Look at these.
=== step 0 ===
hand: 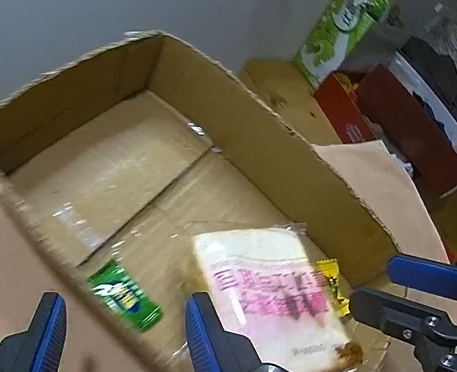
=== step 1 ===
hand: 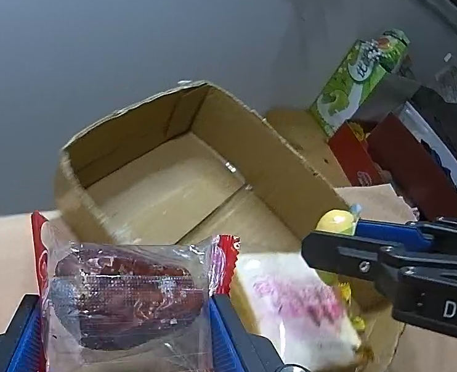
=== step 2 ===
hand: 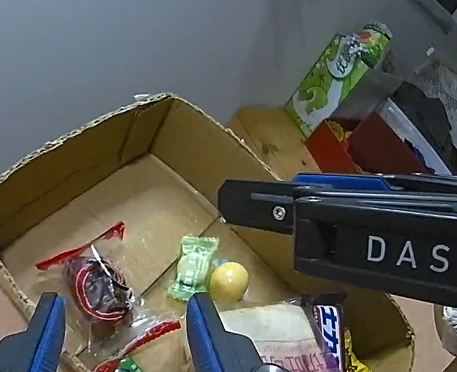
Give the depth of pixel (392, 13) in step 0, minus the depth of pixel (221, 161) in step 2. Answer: 20.6 inches.
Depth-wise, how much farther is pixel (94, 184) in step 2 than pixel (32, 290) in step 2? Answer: 2.6 inches.
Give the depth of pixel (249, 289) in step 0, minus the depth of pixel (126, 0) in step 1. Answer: -13.4 inches.
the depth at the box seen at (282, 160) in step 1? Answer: 12.8 inches.
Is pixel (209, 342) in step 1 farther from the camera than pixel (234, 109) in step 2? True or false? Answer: False.
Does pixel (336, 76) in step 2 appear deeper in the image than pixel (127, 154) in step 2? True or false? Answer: True.
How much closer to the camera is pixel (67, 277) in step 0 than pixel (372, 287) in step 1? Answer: 4.2 inches.
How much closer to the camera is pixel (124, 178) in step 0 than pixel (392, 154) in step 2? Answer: 19.9 inches.
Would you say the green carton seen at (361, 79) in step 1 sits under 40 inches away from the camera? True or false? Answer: True.
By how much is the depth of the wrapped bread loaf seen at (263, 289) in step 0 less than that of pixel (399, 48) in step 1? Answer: 23.8 inches.
